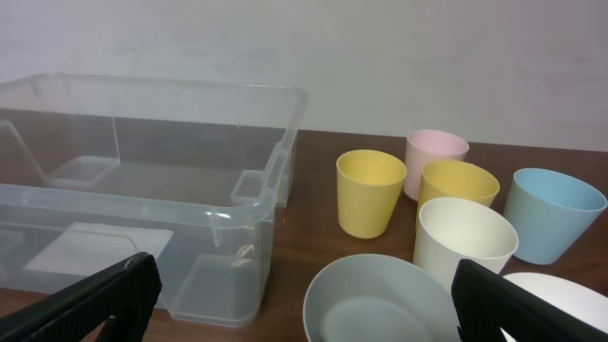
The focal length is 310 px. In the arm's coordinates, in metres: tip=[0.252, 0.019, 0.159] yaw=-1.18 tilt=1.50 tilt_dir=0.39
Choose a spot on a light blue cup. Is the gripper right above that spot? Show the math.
Light blue cup: at (549, 226)
Where the gripper would land: below the image
Error right in the image ≈ 0.236 m
Error up in the image ≈ 0.166 m
Image right, in the arm's axes = (cos(yaw), sin(yaw)) = (cos(-1.18), sin(-1.18)) = (0.381, -0.925)
Image up, in the arm's axes = (-sin(yaw), cos(yaw)) = (0.925, 0.381)
Move = error right × image right + error up × image up = 0.236 × (0.381, -0.925) + 0.166 × (0.925, 0.381) = (0.243, -0.155) m
New position = tip + move = (0.252, 0.019) + (0.243, -0.155) = (0.495, -0.136) m
Distance to move = √(0.243² + (-0.155)²) = 0.288 m
Lined up (within 0.02 m)? 0.288 ≥ 0.02, so no
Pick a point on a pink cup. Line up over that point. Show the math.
Pink cup: at (438, 142)
Where the gripper would land: below the image
Error right in the image ≈ 0.185 m
Error up in the image ≈ 0.322 m
Image right, in the arm's axes = (cos(yaw), sin(yaw)) = (cos(-1.18), sin(-1.18)) = (0.381, -0.925)
Image up, in the arm's axes = (-sin(yaw), cos(yaw)) = (0.925, 0.381)
Move = error right × image right + error up × image up = 0.185 × (0.381, -0.925) + 0.322 × (0.925, 0.381) = (0.368, -0.048) m
New position = tip + move = (0.252, 0.019) + (0.368, -0.048) = (0.620, -0.029) m
Distance to move = √(0.368² + (-0.048)²) = 0.371 m
Lined up before moving (within 0.02 m)? 0.371 ≥ 0.02, so no
